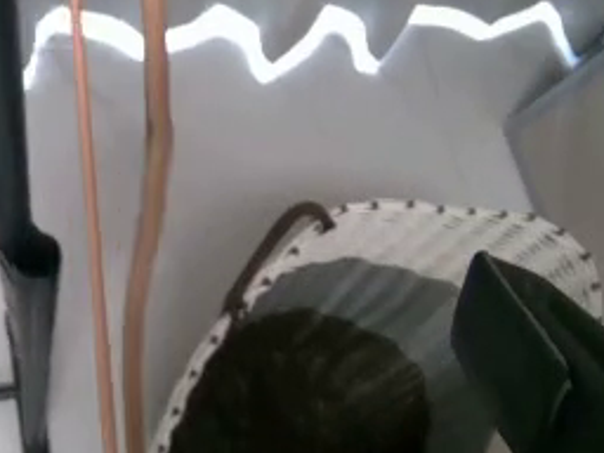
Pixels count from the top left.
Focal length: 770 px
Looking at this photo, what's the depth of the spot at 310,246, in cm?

roughly 75.1 cm

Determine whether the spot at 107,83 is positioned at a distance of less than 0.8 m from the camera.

no

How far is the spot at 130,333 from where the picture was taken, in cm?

roughly 107.1 cm

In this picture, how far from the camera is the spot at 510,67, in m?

roughly 1.520 m

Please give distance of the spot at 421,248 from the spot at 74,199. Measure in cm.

roughly 55.3 cm

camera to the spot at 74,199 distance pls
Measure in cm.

roughly 114.8 cm

